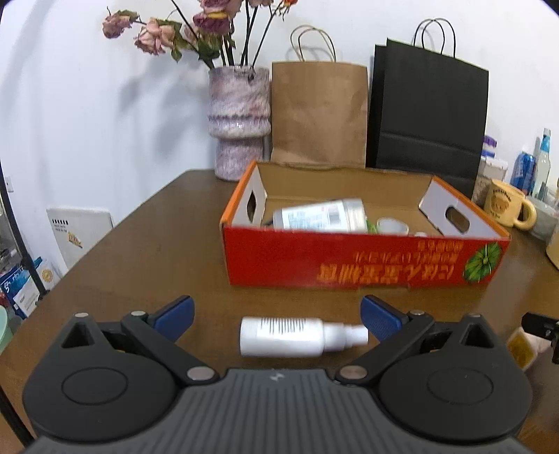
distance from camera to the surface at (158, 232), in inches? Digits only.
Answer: 13.7
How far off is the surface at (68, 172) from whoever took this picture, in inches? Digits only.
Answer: 27.4
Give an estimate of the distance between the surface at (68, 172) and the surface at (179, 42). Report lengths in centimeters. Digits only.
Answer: 67.3
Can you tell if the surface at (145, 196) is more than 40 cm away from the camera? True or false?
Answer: True.
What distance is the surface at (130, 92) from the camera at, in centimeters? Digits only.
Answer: 56.0
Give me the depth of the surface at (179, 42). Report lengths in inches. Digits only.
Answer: 14.5
